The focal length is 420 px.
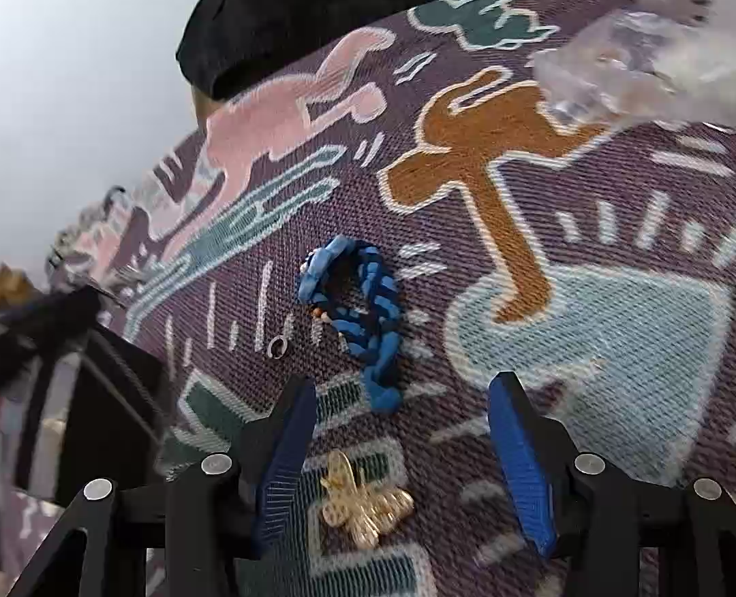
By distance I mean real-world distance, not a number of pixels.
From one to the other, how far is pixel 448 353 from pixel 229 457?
0.10m

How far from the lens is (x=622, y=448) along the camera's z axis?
113mm

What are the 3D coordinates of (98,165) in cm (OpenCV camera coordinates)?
(-124.5, -58.5, 156.2)

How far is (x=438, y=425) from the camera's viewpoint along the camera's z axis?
0.500 ft

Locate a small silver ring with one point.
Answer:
[276, 348]

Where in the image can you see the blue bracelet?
(359, 305)

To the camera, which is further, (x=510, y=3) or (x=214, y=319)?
(x=510, y=3)

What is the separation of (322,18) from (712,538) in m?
0.62

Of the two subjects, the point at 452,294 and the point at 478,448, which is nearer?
the point at 478,448

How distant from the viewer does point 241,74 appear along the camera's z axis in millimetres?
502

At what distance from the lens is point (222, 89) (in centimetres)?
50.7

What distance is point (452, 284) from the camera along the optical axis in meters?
0.18

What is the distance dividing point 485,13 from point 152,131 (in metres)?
1.67

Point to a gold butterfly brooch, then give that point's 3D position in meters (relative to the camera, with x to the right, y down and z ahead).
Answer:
(364, 502), at (-0.002, 0.076, 0.143)

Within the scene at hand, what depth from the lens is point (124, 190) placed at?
1.68 meters

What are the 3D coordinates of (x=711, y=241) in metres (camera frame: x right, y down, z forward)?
(0.137, -0.021, 0.126)

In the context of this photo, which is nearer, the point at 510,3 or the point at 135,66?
the point at 510,3

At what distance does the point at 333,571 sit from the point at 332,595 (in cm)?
1.0

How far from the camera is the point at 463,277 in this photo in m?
0.18

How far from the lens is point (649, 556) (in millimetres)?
90
